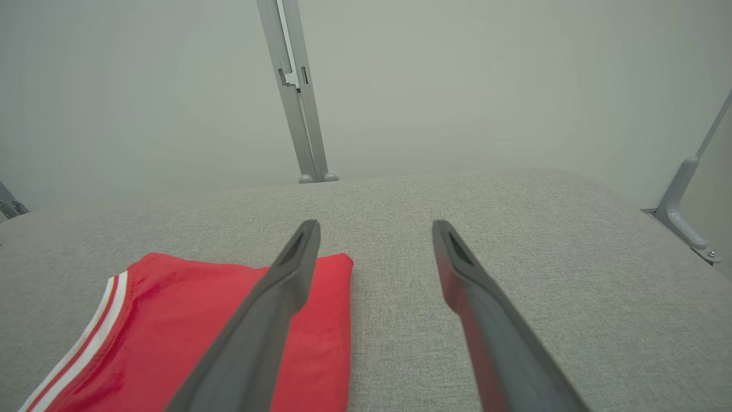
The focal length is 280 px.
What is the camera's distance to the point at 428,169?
2.429 feet

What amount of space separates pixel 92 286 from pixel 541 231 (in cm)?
49.4

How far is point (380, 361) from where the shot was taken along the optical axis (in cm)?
20.7

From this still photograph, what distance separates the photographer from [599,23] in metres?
0.546

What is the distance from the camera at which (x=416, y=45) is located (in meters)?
0.585

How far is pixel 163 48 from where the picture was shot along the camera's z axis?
0.598m

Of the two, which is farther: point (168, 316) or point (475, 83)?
point (475, 83)

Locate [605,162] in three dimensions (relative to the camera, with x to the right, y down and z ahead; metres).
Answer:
(0.620, -0.109, 0.713)

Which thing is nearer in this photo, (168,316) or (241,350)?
(241,350)

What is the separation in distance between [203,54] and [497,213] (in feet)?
2.195

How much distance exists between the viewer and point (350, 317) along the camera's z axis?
0.728 ft

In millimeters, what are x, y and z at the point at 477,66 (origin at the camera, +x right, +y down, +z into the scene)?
(241, -299, 601)

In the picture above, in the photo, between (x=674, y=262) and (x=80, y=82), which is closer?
(x=674, y=262)

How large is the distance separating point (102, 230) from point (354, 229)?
36.1 centimetres

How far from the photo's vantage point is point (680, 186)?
0.726 m

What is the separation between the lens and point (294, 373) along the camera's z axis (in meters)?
0.183

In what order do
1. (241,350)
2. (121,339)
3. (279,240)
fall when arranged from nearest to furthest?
1. (241,350)
2. (121,339)
3. (279,240)

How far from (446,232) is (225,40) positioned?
68.9cm

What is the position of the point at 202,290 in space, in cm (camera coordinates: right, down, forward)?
(-14.2, 7.5, 24.4)

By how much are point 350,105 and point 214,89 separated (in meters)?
0.315

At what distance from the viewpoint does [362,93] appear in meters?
0.643

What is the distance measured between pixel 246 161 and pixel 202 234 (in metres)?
0.433

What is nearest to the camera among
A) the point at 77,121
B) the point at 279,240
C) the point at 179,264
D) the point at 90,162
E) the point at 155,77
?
the point at 179,264
